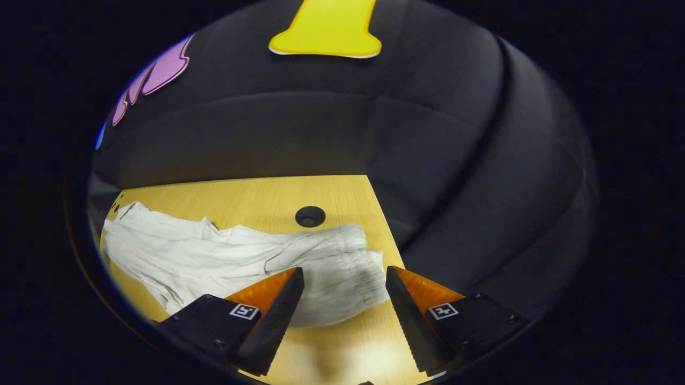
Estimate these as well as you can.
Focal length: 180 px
camera depth of the surface at (425, 290) (inches):
3.6
the surface at (305, 79) camera depth (inches):
8.0
the surface at (283, 89) distance from lens (inches):
8.3
more remote of the surface at (361, 106) and the surface at (225, 175):
surface at (225, 175)
lens-to-surface at (213, 229) distance (inches):
9.4
camera range to the surface at (384, 108) (inches):
10.5
the surface at (305, 79) / the surface at (425, 290) distance (inches):
12.8
